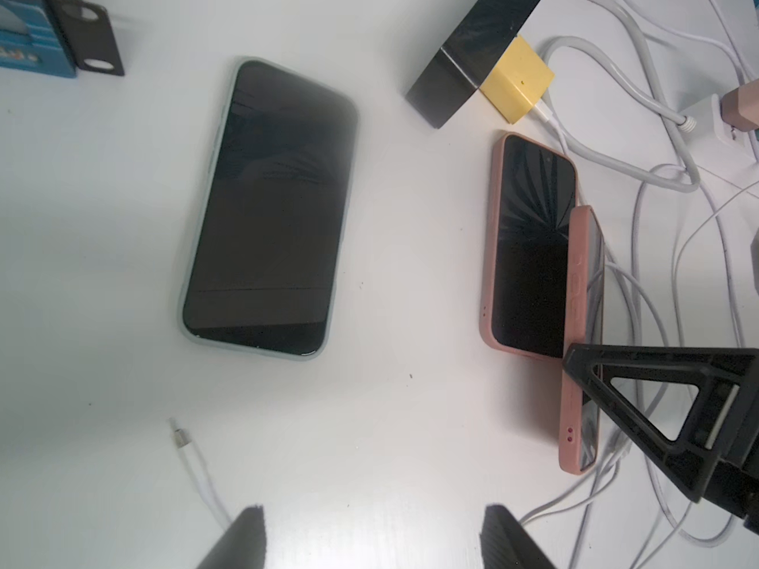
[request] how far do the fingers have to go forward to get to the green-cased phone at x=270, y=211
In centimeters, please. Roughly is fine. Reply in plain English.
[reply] Looking down the gripper's axis, the fingertips are behind the green-cased phone at x=270, y=211 by 14 cm.
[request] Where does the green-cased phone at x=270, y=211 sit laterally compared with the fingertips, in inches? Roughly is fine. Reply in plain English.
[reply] Compared with the fingertips, the green-cased phone at x=270, y=211 sits off to the side by 2 in to the left.
